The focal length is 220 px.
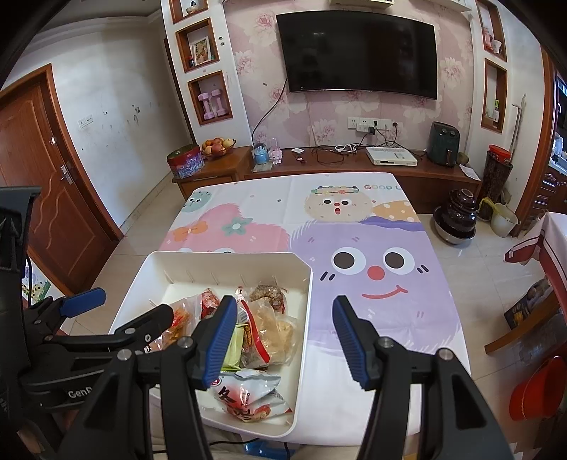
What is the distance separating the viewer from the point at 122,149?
5.584 ft

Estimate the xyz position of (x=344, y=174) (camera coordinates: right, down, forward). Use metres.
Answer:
(0.185, -0.214, 0.627)

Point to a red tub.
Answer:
(539, 389)

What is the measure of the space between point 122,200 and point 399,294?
2.528 m

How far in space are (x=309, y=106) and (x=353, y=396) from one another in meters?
1.636

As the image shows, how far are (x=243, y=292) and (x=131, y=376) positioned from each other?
31.6 cm

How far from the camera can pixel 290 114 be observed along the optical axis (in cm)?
140.2

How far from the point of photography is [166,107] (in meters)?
2.221

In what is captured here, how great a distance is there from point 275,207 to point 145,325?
475 mm

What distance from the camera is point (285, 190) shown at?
0.605m

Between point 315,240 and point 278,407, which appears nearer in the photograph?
point 278,407

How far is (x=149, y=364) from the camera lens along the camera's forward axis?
62 millimetres

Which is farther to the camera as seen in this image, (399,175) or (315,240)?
(399,175)

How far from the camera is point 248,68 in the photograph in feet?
3.776

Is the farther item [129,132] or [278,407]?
[129,132]

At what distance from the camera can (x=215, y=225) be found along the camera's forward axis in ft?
1.776

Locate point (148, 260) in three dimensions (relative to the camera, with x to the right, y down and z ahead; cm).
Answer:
(-26.5, 3.2, 36.2)

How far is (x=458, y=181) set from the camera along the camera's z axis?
1.100 m

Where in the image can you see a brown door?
(46, 197)
